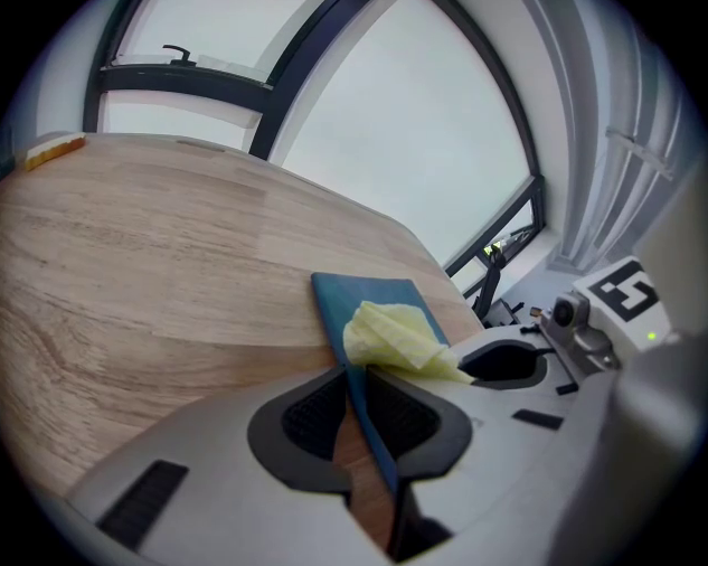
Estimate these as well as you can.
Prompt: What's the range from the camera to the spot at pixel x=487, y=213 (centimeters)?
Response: 110.6 cm

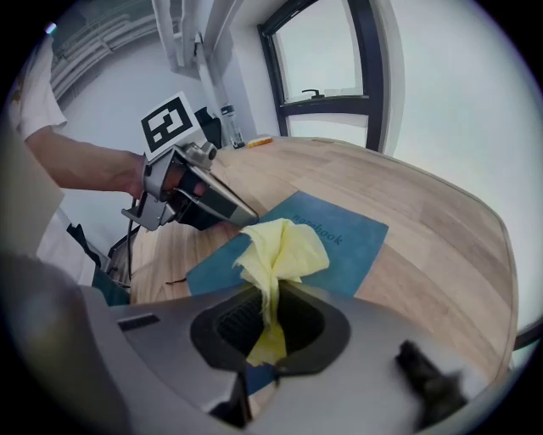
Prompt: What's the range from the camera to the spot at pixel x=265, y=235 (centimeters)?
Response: 11.0 cm

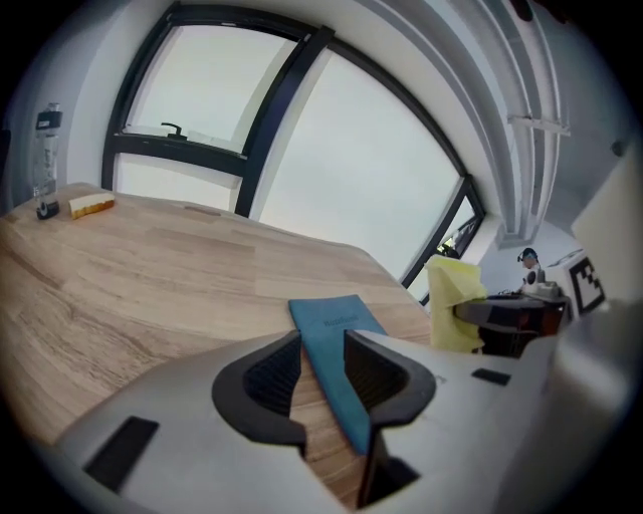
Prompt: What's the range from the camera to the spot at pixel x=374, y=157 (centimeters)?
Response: 82.9 cm

